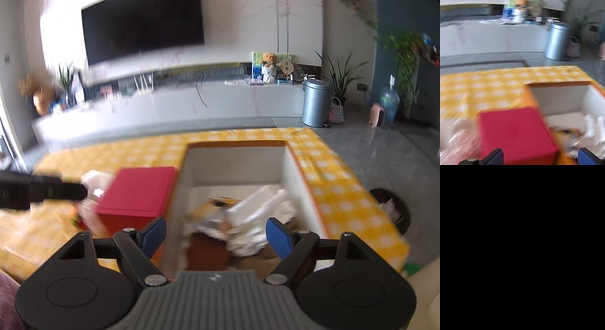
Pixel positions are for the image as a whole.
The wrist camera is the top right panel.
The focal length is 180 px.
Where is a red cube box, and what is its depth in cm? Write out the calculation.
Pixel: (516, 140)
Edges: (481, 153), (557, 145)
Size in the image = sqrt((557 - 481)^2 + (153 - 145)^2) = 76 px
True size: about 11.9 cm
Depth = focal length * true size / size in the image = 180 * 11.9 / 76 = 28.2 cm
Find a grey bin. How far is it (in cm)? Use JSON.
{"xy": [558, 40], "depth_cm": 176.0}
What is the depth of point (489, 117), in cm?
29.9
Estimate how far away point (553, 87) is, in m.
0.453
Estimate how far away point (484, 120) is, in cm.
29.0
